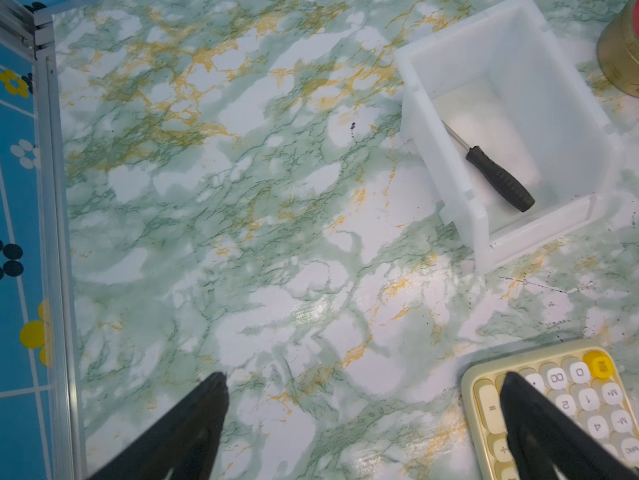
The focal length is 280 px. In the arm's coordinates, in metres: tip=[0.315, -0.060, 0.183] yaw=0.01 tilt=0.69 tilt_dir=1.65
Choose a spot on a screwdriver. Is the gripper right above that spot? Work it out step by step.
Screwdriver: at (501, 179)
Spot straight below the gripper: (367, 328)
Error right in the picture: about 0.127 m
Error up in the picture: about 0.127 m
Picture right, in the arm's axes = (cos(yaw), sin(yaw)) = (cos(0.01), sin(0.01)) = (1.000, 0.010)
Picture up, in the arm's axes = (-sin(yaw), cos(yaw)) = (-0.010, 1.000)
Move = error right * picture right + error up * picture up = 0.127 * (1.000, 0.010) + 0.127 * (-0.010, 1.000) = (0.126, 0.128) m
New position = tip + move = (0.315, -0.060) + (0.126, 0.128) = (0.441, 0.068) m
Distance to move = sqrt(0.126^2 + 0.128^2) = 0.180 m
Lined up (within 0.02 m)? 0.180 >= 0.02, so no
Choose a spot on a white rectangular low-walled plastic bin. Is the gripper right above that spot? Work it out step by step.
White rectangular low-walled plastic bin: at (490, 77)
Spot straight below the gripper: (367, 328)
Error right in the picture: about 0.132 m
Error up in the picture: about 0.238 m
Picture right, in the arm's axes = (cos(yaw), sin(yaw)) = (cos(0.01), sin(0.01)) = (1.000, 0.010)
Picture up, in the arm's axes = (-sin(yaw), cos(yaw)) = (-0.010, 1.000)
Move = error right * picture right + error up * picture up = 0.132 * (1.000, 0.010) + 0.238 * (-0.010, 1.000) = (0.130, 0.239) m
New position = tip + move = (0.315, -0.060) + (0.130, 0.239) = (0.445, 0.179) m
Distance to move = sqrt(0.130^2 + 0.239^2) = 0.272 m
Lined up (within 0.02 m)? 0.272 >= 0.02, so no
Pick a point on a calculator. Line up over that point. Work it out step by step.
Calculator: at (571, 371)
Spot straight below the gripper: (367, 328)
Error right in the picture: about 0.164 m
Error up in the picture: about -0.029 m
Picture right, in the arm's axes = (cos(yaw), sin(yaw)) = (cos(0.01), sin(0.01)) = (1.000, 0.010)
Picture up, in the arm's axes = (-sin(yaw), cos(yaw)) = (-0.010, 1.000)
Move = error right * picture right + error up * picture up = 0.164 * (1.000, 0.010) + (-0.029) * (-0.010, 1.000) = (0.164, -0.027) m
New position = tip + move = (0.315, -0.060) + (0.164, -0.027) = (0.479, -0.087) m
Distance to move = sqrt(0.164^2 + (-0.027)^2) = 0.166 m
Lined up before moving (within 0.02 m)? 0.166 >= 0.02, so no
